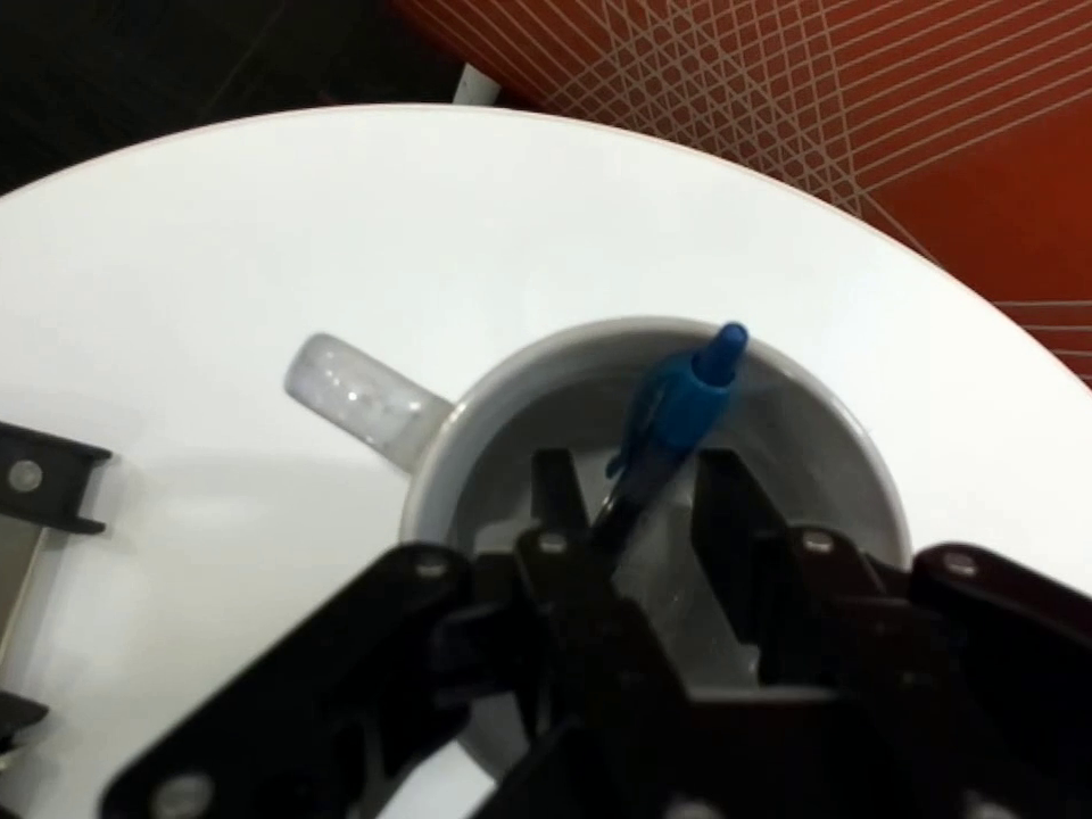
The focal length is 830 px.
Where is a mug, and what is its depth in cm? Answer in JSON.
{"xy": [548, 402], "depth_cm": 15.8}
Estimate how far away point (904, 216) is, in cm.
57.6
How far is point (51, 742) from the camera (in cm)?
25.5
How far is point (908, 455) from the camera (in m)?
0.258
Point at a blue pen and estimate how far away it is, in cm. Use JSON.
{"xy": [680, 402], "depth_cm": 14.3}
